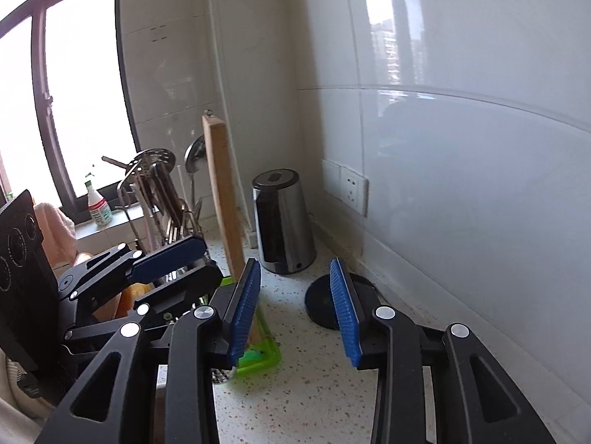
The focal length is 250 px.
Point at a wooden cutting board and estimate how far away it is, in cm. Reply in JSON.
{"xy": [224, 209], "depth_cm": 25.8}
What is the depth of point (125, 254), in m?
0.16
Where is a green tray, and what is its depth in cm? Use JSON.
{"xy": [261, 357], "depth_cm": 39.7}
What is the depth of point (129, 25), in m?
0.49
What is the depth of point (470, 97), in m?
0.23
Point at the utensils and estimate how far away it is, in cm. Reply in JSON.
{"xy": [159, 185], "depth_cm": 32.9}
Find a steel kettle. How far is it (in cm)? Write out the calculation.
Location: (283, 222)
Edge pixels: (271, 170), (291, 273)
Span in the image = √((291 - 271)² + (273 - 170)²) = 105 px
Physical span ≈ 26.4 cm
Depth = focal length × physical span / span in the image = 250 × 26.4 / 105 = 62.9 cm
